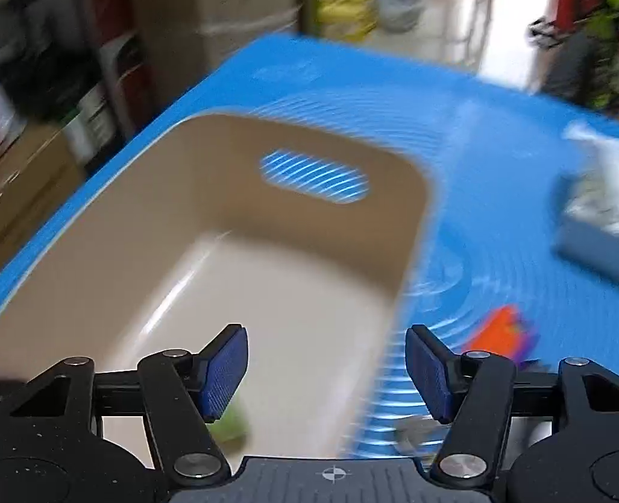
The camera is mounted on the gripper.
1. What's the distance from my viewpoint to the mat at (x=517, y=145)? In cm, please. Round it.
approx. 47 centimetres
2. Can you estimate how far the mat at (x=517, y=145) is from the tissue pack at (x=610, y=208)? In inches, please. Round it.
approx. 7 inches
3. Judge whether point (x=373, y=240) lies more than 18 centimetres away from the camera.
yes
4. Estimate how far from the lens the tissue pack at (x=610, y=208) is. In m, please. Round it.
approx. 0.33 metres
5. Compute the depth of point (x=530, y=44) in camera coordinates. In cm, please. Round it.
approx. 169 centimetres
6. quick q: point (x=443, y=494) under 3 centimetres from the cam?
no
